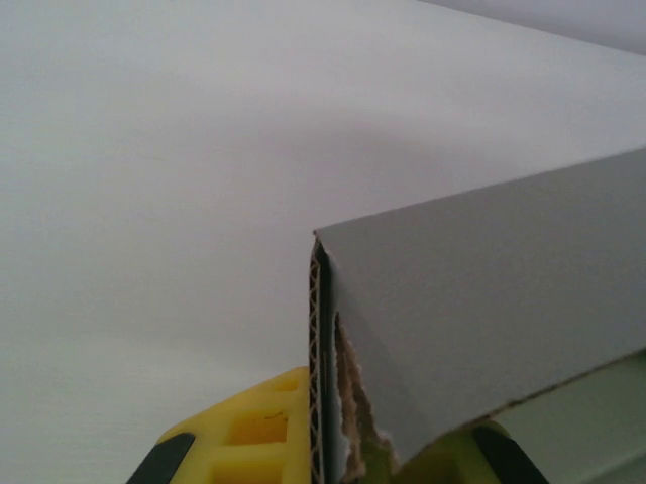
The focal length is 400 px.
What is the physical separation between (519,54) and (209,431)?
0.52 m

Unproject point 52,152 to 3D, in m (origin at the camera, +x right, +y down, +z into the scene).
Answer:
(-0.178, -0.059, 0.261)

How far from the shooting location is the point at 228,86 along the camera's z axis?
1.058 ft

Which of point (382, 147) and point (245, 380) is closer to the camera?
point (245, 380)

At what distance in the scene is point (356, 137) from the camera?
33.4 cm

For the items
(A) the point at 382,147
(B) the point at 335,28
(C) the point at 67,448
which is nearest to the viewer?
(C) the point at 67,448

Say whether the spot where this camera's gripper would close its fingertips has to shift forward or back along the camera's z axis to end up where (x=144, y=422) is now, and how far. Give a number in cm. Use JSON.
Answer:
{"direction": "forward", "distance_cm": 11.7}

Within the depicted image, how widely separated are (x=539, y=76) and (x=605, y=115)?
3.41 inches

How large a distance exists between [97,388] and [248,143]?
0.19 m

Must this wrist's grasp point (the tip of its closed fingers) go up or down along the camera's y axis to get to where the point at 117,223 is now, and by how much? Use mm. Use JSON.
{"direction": "up", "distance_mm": 46}

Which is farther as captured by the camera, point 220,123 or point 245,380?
point 220,123

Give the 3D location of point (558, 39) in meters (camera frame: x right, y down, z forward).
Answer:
(0.294, -0.250, 0.483)

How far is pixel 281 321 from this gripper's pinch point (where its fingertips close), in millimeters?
162

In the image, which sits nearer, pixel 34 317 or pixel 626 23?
pixel 34 317

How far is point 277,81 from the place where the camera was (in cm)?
33.8

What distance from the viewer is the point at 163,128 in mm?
290

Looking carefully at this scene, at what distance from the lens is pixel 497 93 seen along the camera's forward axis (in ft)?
1.34

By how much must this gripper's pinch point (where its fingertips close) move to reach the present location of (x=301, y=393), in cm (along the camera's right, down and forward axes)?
(-0.6, -0.5, -1.6)

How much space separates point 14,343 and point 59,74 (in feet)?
0.64

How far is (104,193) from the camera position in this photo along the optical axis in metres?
0.26

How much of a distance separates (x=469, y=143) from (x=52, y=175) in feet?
1.10

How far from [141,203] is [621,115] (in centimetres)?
51.6

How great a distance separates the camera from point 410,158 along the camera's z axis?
0.34 metres

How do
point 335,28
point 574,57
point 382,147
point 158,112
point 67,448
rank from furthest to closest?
1. point 574,57
2. point 335,28
3. point 382,147
4. point 158,112
5. point 67,448

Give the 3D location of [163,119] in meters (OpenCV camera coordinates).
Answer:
(-0.117, -0.091, 0.293)

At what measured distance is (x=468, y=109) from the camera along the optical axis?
1.267 ft

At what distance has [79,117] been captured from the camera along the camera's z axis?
276mm
